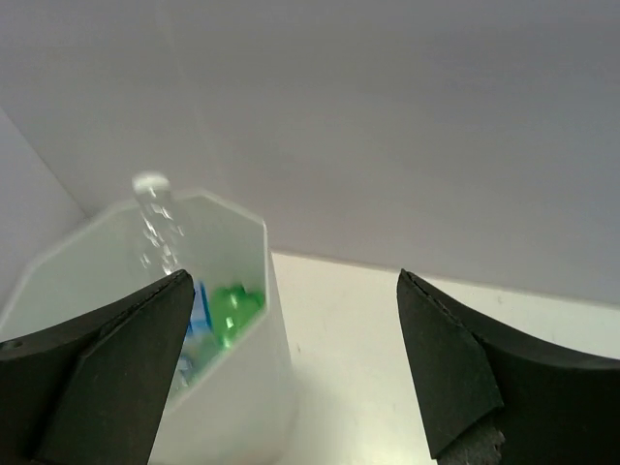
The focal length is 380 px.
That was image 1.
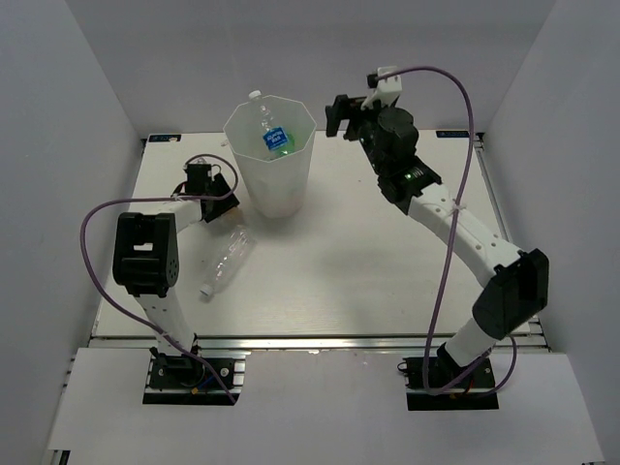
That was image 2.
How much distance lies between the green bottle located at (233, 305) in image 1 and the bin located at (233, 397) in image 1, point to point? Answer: Roughly 0.116 metres
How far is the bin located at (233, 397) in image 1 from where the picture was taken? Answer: Roughly 0.293 metres
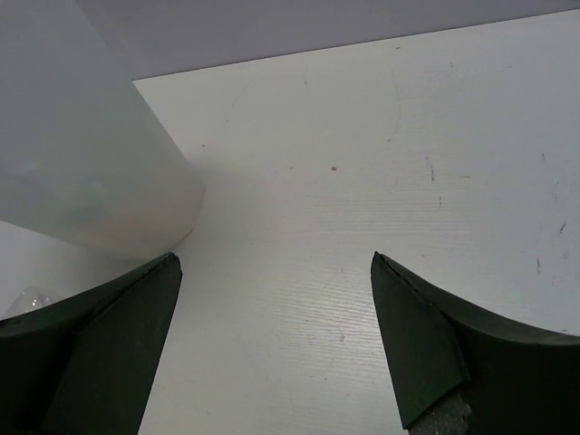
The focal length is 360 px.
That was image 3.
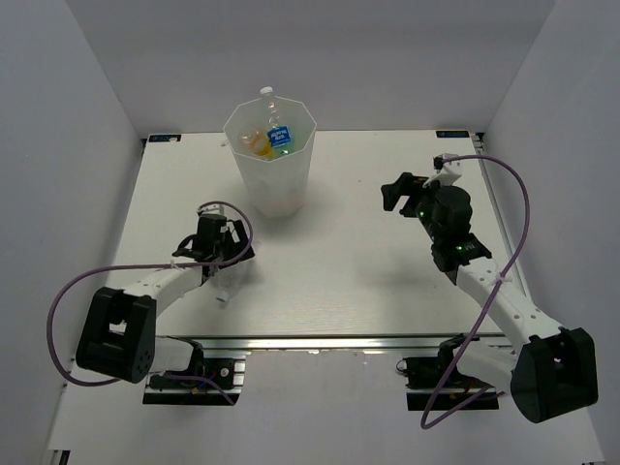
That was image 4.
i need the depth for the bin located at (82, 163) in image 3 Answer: Roughly 0.305 metres
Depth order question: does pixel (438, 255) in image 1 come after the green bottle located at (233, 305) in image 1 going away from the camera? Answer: Yep
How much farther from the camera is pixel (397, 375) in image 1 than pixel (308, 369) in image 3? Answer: 0.165 metres
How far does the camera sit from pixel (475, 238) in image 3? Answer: Roughly 0.338 metres
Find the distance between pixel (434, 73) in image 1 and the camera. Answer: Roughly 0.381 metres
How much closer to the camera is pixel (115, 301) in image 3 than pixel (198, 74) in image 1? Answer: 0.377 metres
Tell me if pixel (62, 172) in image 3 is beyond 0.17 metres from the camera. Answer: Yep
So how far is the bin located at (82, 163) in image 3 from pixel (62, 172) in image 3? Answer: Roughly 0.017 metres
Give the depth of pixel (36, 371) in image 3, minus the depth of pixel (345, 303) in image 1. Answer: -0.521 metres
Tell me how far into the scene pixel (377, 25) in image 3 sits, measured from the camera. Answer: Roughly 0.483 metres
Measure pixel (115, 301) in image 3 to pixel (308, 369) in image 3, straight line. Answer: Roughly 0.274 metres
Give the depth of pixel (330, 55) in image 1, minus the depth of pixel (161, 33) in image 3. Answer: -0.153 metres
